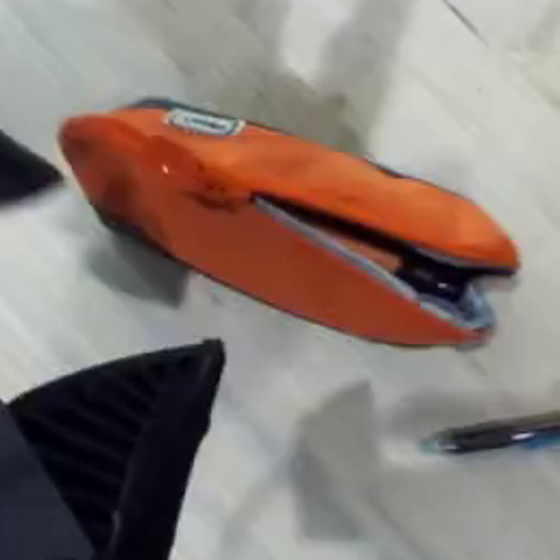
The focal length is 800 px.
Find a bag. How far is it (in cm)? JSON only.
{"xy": [269, 203], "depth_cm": 35.0}
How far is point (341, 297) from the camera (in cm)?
38.0
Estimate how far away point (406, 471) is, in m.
0.436
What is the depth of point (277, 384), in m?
0.440
